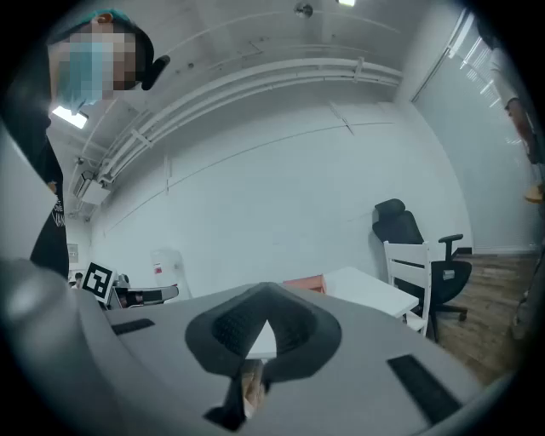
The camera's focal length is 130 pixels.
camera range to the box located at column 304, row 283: 0.6 m
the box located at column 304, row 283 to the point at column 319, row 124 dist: 1.7 m
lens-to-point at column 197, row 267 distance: 1.2 m
